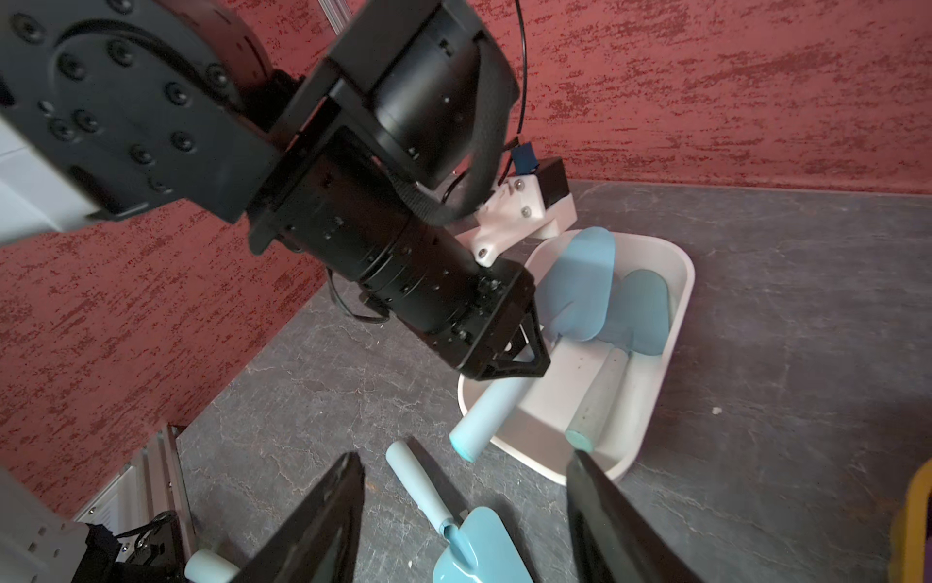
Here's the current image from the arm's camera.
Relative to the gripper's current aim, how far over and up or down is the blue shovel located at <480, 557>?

16 millimetres right / 214 millimetres down

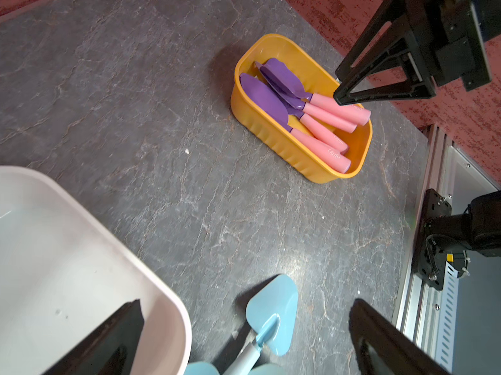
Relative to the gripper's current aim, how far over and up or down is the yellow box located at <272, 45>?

51 millimetres right / 128 millimetres up

